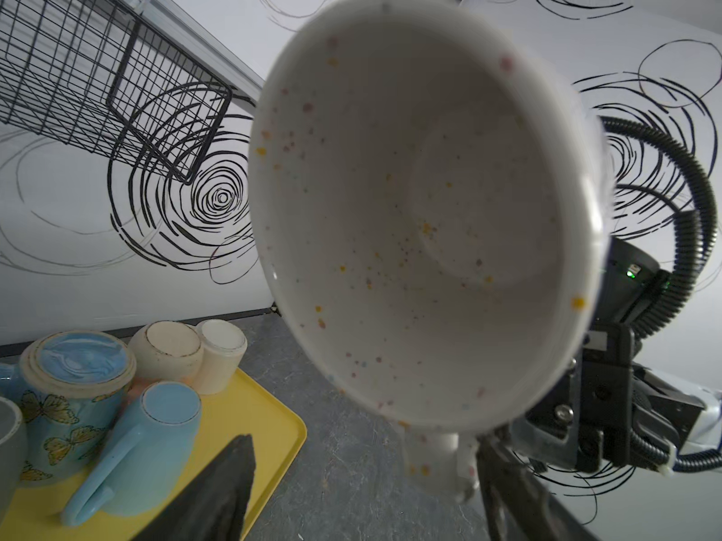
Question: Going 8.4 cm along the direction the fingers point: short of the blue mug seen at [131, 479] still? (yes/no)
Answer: Yes

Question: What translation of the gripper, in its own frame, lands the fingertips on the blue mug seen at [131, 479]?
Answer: Left: 22.5 cm, down: 21.0 cm and forward: 12.1 cm

